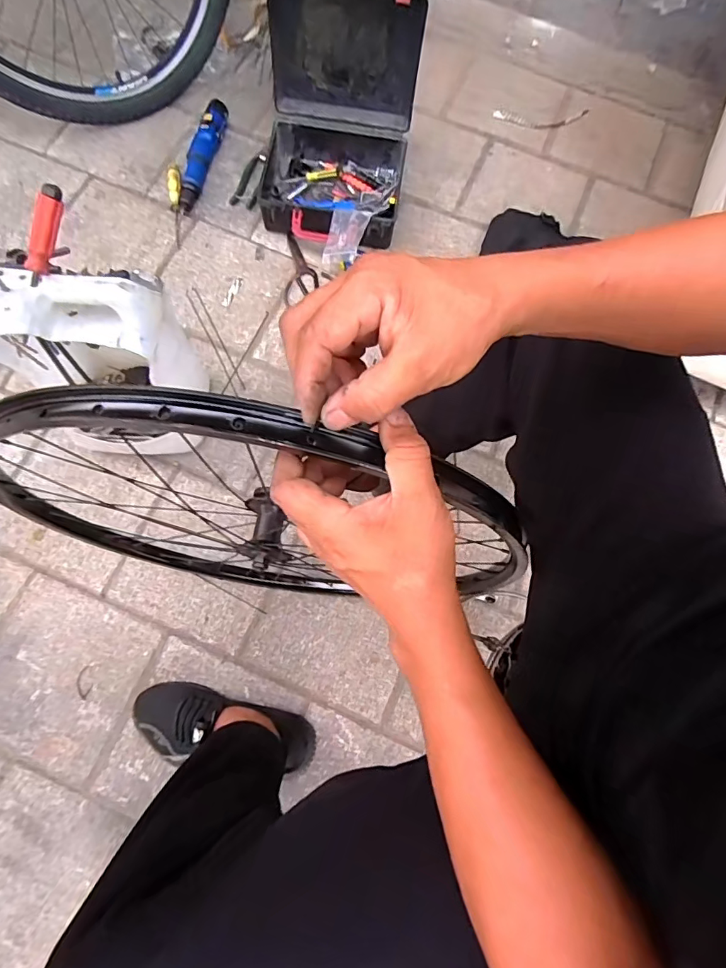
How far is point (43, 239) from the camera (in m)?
0.543
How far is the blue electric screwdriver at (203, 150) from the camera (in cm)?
105.3
